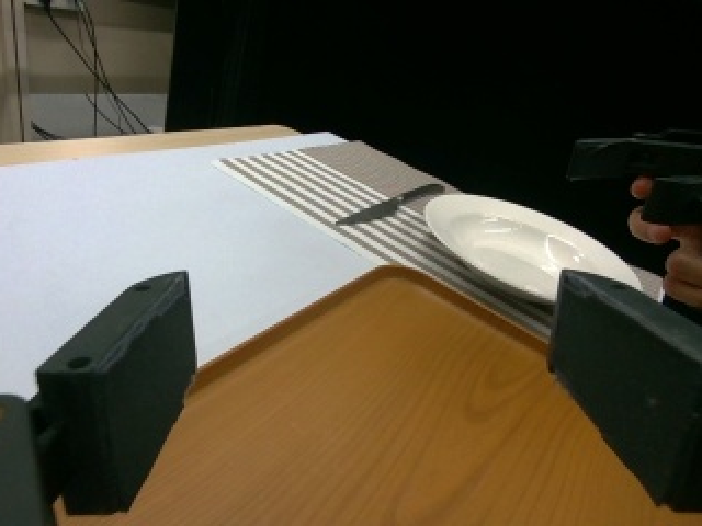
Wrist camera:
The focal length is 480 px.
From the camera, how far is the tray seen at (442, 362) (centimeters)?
32.6cm

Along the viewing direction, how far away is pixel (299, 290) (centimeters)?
36.0cm

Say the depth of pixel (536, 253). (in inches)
19.7in

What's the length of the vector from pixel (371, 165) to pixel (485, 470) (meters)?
0.484m

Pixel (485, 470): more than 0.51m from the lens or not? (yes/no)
No

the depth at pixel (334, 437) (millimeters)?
248mm

